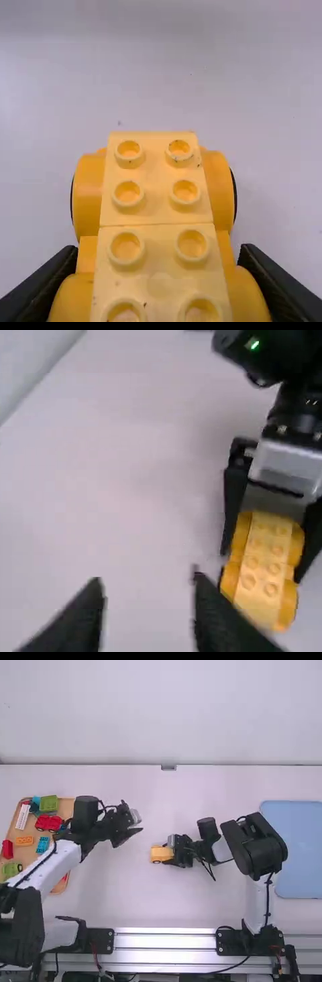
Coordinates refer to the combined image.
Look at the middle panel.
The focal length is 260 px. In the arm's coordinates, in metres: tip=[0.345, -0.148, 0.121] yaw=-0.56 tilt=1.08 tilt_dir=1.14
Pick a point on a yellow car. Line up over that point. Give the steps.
Yellow car: at (263, 565)
Going straight down, the gripper lands at: (191, 637)
Gap right in the image: about 0.065 m
Gap up in the image: about 0.043 m
Image right, in the arm's axes = (cos(yaw), sin(yaw)) = (cos(-0.56), sin(-0.56)) = (0.847, -0.531)
Image up, in the arm's axes = (-sin(yaw), cos(yaw)) = (0.531, 0.847)
Move = gap right * image right + gap up * image up = 0.065 * (0.847, -0.531) + 0.043 * (0.531, 0.847) = (0.078, 0.002) m
Goal = tip + move = (0.345, -0.148) + (0.078, 0.002) = (0.423, -0.146) m
Distance to move = sqrt(0.078^2 + 0.002^2) = 0.078 m
Lined up already (within 0.02 m)? 0.078 >= 0.02, so no
